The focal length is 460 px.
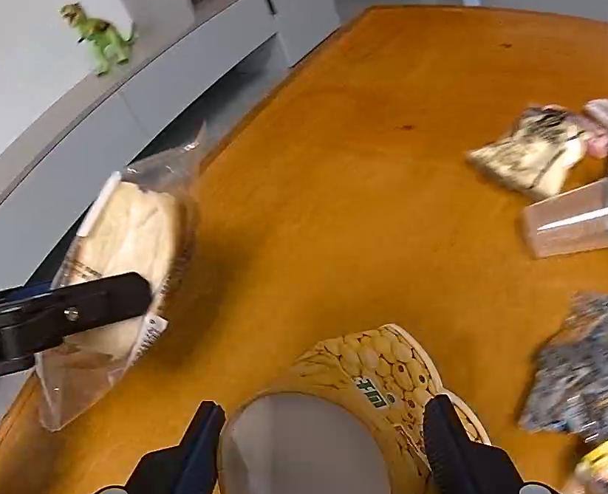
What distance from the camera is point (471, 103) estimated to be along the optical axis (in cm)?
37.4

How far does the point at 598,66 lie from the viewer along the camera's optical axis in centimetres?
37.3

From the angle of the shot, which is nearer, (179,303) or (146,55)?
(179,303)

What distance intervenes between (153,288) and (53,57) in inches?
49.93

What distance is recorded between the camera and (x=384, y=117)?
15.50 inches

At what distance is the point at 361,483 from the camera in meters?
0.089

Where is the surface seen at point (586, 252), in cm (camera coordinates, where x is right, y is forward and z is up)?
(17.2, 24.1, 0.1)

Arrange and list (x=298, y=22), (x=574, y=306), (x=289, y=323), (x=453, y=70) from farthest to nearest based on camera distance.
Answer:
(x=298, y=22), (x=453, y=70), (x=289, y=323), (x=574, y=306)

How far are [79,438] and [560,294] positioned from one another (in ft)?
1.040

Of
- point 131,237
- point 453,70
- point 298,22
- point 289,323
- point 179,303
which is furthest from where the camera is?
point 298,22

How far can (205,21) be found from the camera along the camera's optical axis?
46.77 inches

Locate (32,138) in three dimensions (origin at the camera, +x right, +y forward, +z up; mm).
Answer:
(-691, 995, 295)

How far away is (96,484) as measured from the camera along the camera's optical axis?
232mm

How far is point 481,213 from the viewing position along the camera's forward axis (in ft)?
0.939

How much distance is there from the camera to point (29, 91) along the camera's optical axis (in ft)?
3.480

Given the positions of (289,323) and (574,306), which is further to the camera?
(289,323)

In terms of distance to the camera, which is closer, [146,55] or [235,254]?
[235,254]

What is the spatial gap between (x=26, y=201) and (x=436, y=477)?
3.428ft

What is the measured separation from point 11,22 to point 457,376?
1341 mm

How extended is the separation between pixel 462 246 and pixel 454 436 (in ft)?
0.656

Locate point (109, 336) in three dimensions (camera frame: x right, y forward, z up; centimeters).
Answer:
(-7.7, 16.5, -3.3)

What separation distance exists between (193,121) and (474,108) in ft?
4.236

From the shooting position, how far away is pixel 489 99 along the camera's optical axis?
1.220 ft
